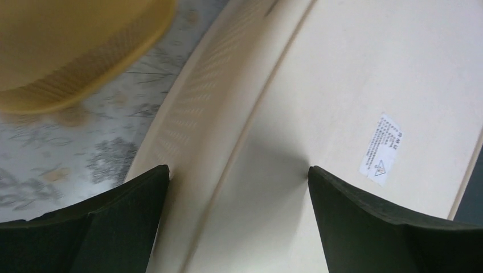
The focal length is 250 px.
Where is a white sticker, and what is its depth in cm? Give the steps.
Position in the image: (379, 156)
Endpoints: (370, 179), (394, 122)
Apparent span = sqrt((394 - 370)^2 + (179 - 122)^2) = 62 px
Physical span ≈ 4.5 cm
Distance from the camera = focal length * physical span / apparent span = 250 * 4.5 / 62 = 18.1 cm
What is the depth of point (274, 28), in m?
0.129
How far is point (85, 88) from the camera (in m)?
0.241
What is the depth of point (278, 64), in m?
0.126
